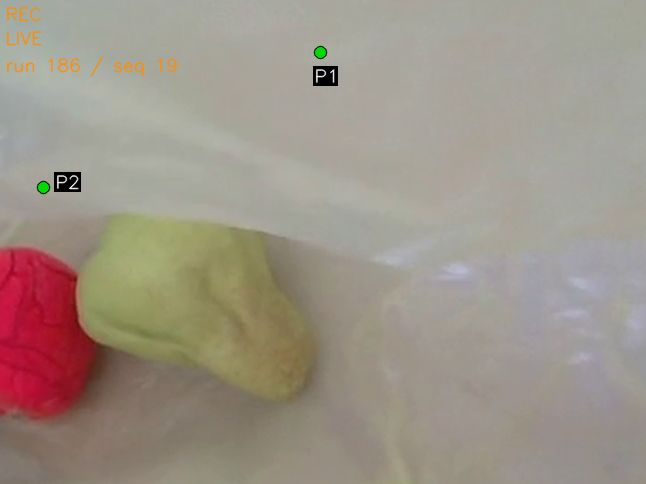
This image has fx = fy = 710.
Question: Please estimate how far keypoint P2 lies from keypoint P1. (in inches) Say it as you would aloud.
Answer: six inches

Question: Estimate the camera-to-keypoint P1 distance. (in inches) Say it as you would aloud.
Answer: thirteen inches

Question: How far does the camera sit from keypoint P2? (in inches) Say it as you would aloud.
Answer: thirteen inches

